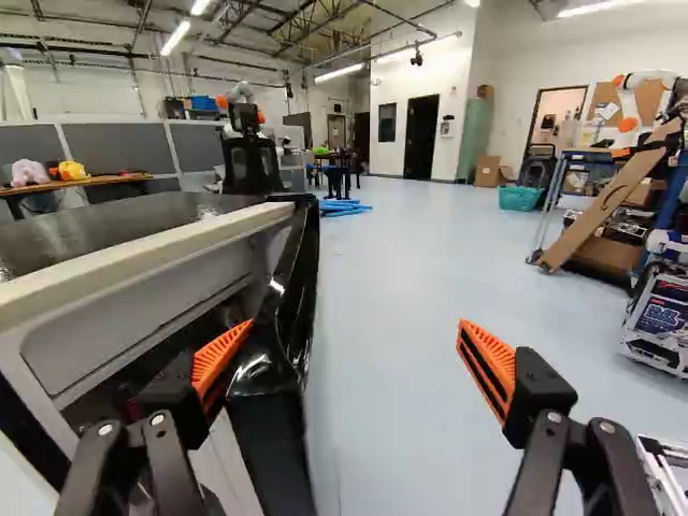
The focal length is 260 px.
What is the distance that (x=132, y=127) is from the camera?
93.13 inches

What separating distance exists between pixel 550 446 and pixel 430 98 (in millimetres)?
7689

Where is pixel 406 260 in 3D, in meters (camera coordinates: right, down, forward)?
(0.455, -0.065, 2.233)

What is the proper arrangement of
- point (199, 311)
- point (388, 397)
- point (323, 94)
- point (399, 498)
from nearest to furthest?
point (199, 311), point (399, 498), point (388, 397), point (323, 94)

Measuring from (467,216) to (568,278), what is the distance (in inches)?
75.23

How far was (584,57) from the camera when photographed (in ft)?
14.919

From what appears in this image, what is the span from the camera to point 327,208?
3720 millimetres

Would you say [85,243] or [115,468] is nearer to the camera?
[115,468]

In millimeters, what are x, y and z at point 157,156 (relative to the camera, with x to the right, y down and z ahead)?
(-2014, -1143, 2594)

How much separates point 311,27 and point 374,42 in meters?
1.586

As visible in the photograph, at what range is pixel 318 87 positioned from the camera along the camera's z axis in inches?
287.59

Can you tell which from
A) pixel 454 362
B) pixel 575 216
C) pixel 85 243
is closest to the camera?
pixel 85 243

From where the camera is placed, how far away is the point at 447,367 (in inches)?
44.38

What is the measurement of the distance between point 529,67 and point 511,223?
14.008 feet

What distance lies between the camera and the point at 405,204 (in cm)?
441.0

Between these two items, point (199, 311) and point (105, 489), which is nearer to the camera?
point (105, 489)

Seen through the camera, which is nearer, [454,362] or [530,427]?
[530,427]

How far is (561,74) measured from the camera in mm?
4857

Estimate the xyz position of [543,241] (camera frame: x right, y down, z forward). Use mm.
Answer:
(1795, -255, 2426)

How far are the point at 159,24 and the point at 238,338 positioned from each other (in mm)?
7924

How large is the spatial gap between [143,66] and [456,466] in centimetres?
813.1

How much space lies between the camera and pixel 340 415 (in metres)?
0.918

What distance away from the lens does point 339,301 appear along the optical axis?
1.626 m
